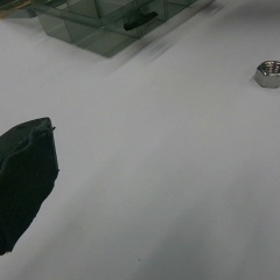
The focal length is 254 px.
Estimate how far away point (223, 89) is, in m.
0.21
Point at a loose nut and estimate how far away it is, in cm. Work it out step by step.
Location: (272, 74)
Edge pixels: (270, 61), (270, 88)
Size in pixels = 88 - 61 = 27 px
True size ~ 2.3 cm
Distance from the camera = focal length * true size / size in pixels = 254 * 2.3 / 27 = 21.6 cm
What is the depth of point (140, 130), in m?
0.19
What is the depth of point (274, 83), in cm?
20.4
